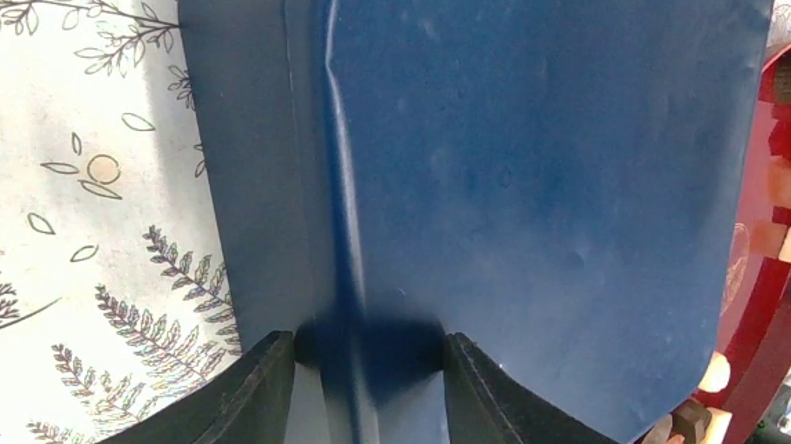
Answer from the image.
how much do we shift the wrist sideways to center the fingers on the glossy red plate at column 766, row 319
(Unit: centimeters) 31.0 centimeters right.
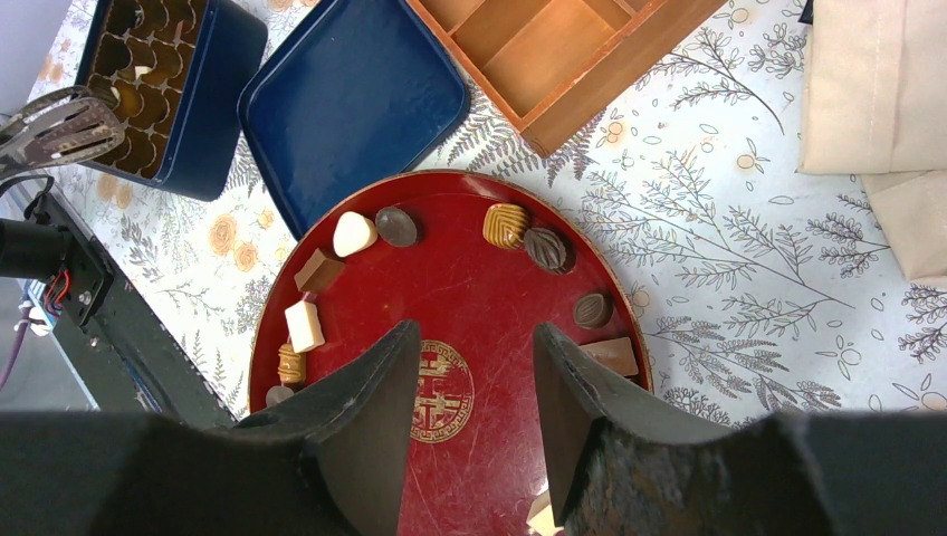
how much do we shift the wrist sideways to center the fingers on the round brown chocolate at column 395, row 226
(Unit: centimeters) 5.7 centimeters left.
